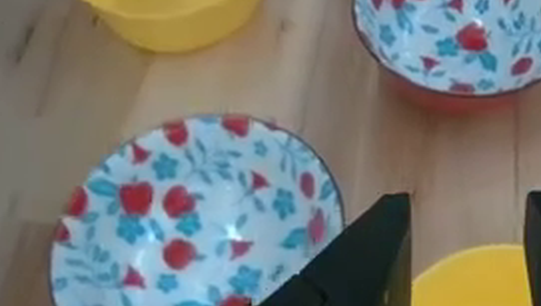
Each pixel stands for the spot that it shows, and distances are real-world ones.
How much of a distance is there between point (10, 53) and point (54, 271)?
19.2cm

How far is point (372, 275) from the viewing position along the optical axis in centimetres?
7.5

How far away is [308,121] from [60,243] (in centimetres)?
14.4

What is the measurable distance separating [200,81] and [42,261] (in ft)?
0.415

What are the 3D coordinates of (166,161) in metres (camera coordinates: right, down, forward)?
(-0.046, 0.003, 0.322)

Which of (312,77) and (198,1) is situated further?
(198,1)

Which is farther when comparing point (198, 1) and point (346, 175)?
point (198, 1)

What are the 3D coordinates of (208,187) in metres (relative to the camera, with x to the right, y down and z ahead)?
(-0.028, 0.016, 0.334)

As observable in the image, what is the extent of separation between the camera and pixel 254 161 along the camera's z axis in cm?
32.1

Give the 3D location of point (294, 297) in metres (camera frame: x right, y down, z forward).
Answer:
(0.003, 0.015, 0.071)

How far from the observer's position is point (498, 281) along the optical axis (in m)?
0.282

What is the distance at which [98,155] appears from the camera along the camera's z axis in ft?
1.244

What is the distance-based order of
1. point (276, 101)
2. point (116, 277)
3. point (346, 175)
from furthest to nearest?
point (276, 101), point (346, 175), point (116, 277)

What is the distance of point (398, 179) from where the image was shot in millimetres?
346

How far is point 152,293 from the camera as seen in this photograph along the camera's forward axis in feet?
1.040

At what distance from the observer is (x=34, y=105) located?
0.404 metres

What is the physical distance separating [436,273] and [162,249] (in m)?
0.133

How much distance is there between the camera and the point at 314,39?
0.406 m

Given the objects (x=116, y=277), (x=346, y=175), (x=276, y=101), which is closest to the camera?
(x=116, y=277)

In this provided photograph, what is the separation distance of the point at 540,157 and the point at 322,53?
5.74 inches

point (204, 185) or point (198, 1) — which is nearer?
point (204, 185)

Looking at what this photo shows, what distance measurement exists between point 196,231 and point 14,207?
0.101 metres

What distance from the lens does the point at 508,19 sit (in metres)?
0.368
